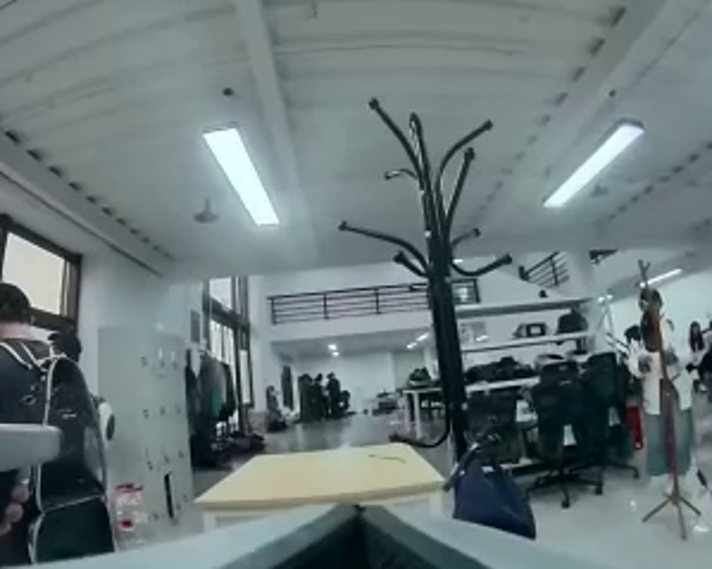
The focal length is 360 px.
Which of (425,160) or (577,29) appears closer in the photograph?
(425,160)

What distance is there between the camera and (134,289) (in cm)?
352.3

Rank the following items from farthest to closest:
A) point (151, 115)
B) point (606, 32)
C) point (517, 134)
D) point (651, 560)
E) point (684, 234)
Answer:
point (684, 234)
point (517, 134)
point (151, 115)
point (606, 32)
point (651, 560)

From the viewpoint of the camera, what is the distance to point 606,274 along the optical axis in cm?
420.7

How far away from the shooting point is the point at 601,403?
2.553 m

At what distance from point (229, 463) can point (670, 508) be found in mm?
4534

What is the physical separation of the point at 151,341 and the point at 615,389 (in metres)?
4.146

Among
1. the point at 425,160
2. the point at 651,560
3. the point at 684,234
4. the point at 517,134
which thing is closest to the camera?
the point at 425,160

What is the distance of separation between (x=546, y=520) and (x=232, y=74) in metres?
3.551

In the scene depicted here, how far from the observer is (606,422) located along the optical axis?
2529mm

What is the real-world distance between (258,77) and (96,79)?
0.975 meters

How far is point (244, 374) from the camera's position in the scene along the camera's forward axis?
4.303m

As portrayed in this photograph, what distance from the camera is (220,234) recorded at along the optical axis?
3766 millimetres

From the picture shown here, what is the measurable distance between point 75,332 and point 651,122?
5193mm

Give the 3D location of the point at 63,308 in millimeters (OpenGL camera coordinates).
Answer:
(-2722, -156, -2803)

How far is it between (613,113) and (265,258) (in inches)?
141.29

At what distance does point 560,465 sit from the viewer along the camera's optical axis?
2.407 m

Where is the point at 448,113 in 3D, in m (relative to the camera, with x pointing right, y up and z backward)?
(0.632, 1.197, -2.349)

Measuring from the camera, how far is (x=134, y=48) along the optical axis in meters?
1.549

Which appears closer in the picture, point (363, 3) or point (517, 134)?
point (363, 3)

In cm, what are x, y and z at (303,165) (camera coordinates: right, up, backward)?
(-41.6, 95.3, -280.6)

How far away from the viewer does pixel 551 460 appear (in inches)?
94.21
